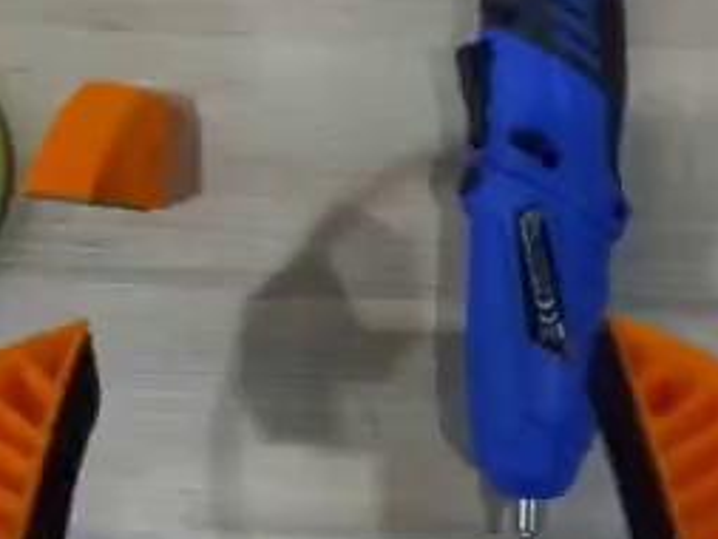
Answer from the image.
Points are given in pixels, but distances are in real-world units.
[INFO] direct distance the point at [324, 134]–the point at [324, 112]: 0.8 cm
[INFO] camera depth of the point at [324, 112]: 37.4 cm
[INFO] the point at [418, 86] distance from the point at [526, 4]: 5.3 cm
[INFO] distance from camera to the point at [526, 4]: 33.5 cm
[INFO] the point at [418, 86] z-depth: 37.3 cm
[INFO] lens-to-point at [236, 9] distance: 37.4 cm
